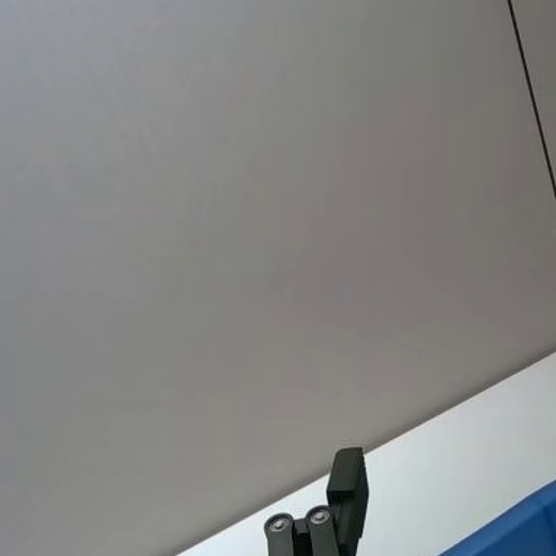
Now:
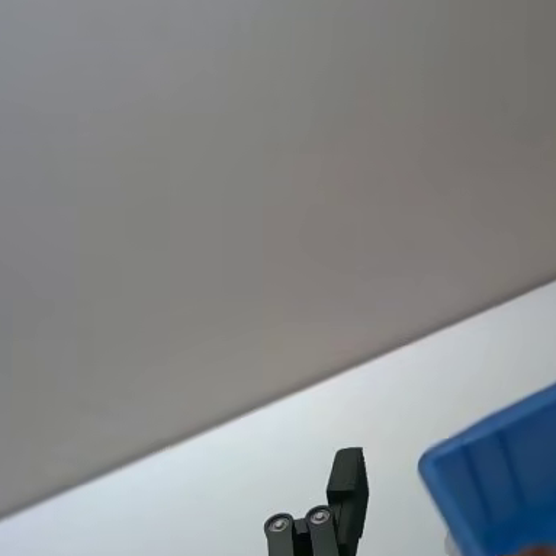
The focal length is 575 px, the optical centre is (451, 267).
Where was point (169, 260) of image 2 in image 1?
[73, 399]
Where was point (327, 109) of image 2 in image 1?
[248, 228]
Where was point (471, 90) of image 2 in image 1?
[397, 200]
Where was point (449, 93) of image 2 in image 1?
[375, 204]
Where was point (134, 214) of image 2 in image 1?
[32, 351]
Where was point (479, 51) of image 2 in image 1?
[404, 162]
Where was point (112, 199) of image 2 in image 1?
[7, 337]
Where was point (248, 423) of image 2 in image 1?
out of view
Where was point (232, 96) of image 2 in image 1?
[145, 220]
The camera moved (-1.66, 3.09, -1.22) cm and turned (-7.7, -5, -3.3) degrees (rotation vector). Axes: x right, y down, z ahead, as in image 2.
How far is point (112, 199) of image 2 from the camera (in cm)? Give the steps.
Same point in image 1: (7, 337)
Lens distortion: too large to triangulate
Estimated depth ≈ 45.5 cm
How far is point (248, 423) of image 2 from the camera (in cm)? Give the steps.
Same point in image 1: out of view, so can't triangulate
Estimated depth ≈ 52.2 cm
